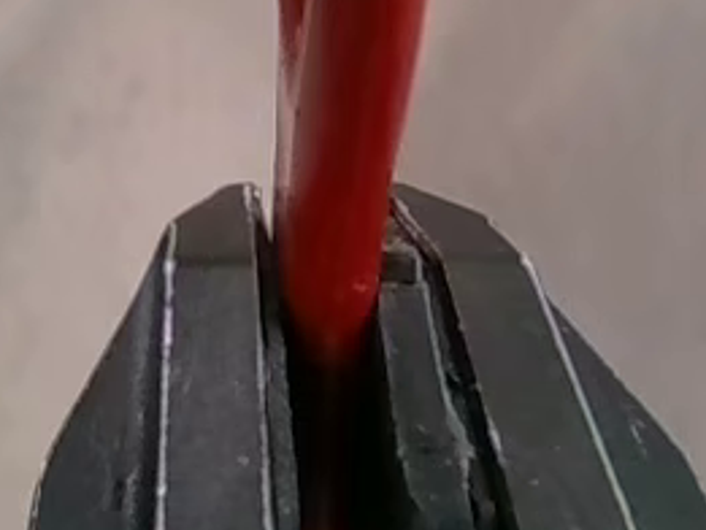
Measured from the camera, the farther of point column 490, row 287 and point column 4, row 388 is point column 4, row 388.
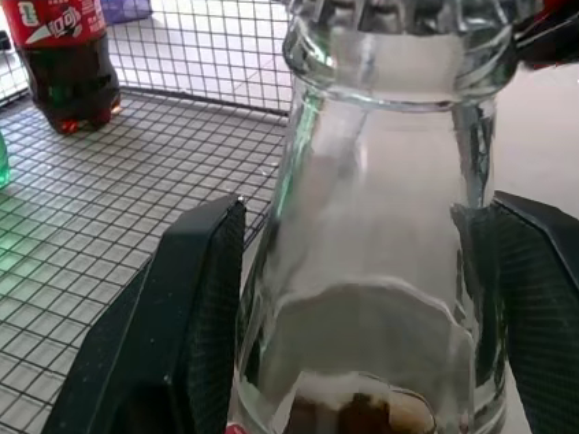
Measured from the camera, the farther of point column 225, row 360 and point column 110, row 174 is point column 110, row 174.
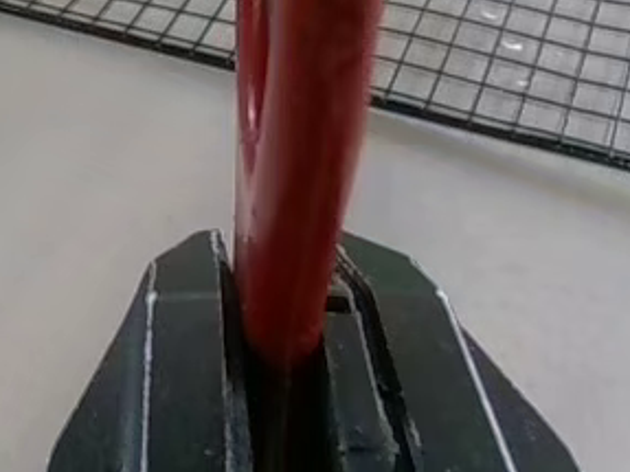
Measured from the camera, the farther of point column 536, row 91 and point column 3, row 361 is point column 536, row 91.
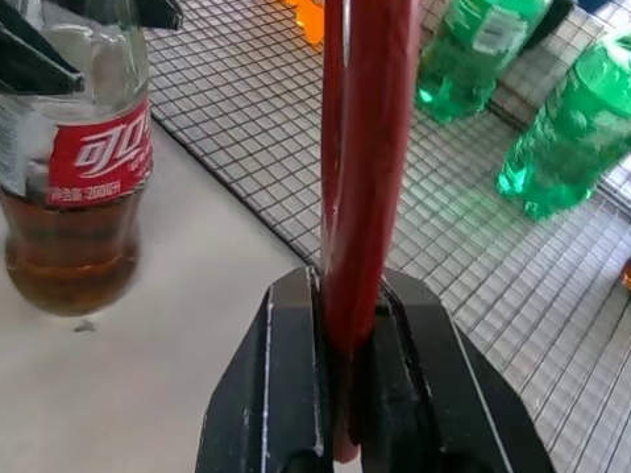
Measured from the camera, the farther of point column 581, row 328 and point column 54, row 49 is point column 581, row 328.
